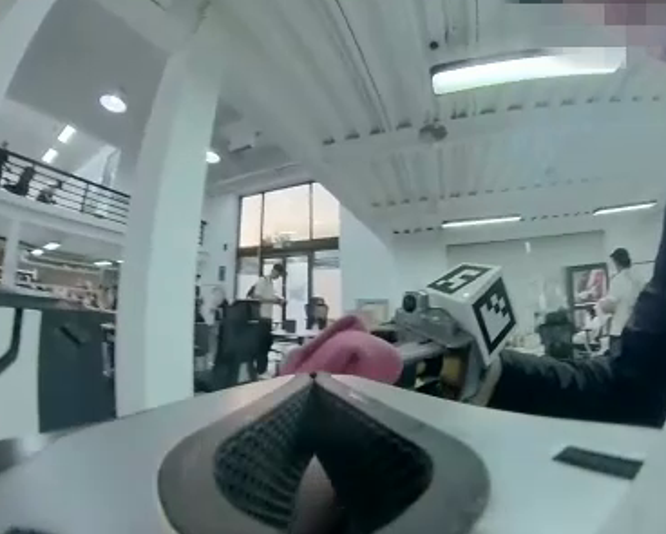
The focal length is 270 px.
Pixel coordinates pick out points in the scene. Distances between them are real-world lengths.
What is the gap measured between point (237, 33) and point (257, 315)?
1.972 metres

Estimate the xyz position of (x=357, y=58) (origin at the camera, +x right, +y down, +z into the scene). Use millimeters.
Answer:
(181, -1332, 1479)

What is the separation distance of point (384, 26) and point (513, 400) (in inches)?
71.01

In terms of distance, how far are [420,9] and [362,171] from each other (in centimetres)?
200.4

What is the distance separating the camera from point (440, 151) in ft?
8.603

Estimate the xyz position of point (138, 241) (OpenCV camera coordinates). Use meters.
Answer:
(-0.734, -0.084, 0.887)

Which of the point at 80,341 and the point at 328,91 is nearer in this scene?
the point at 80,341

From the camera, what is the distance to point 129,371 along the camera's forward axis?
0.837 metres

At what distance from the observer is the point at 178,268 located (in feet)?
3.111

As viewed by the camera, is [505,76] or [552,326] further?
[552,326]

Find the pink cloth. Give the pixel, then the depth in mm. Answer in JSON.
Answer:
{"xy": [348, 352], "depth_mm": 187}

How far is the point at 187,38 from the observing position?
0.990 meters

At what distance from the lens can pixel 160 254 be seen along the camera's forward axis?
2.860ft

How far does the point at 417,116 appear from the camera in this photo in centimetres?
208.3

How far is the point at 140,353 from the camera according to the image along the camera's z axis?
31.92 inches

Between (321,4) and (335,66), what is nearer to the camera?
(321,4)

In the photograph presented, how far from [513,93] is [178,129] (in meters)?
2.310

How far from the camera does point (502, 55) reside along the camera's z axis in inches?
42.14
